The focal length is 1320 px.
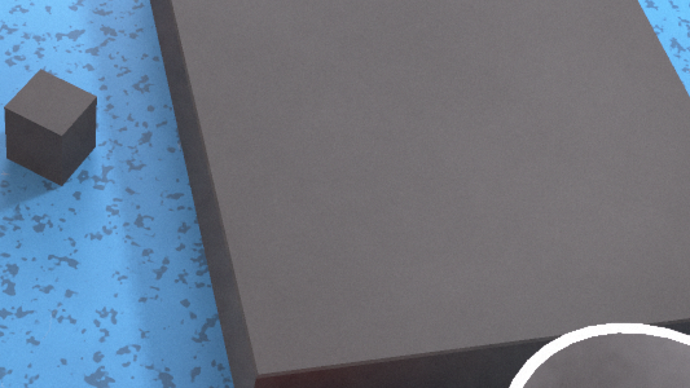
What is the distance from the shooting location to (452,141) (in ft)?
1.49

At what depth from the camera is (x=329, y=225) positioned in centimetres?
42.4

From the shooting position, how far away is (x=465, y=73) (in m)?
0.48

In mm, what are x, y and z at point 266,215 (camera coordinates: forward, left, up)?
(423, 25, -7)

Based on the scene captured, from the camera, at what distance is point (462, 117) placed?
0.46m

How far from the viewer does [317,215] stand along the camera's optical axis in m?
0.43

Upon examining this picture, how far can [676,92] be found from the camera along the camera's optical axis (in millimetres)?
488

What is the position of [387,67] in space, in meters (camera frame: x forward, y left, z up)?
(0.472, -0.015, 0.045)

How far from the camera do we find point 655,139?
1.547 ft

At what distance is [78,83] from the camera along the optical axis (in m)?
0.49

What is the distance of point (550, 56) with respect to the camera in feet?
1.60
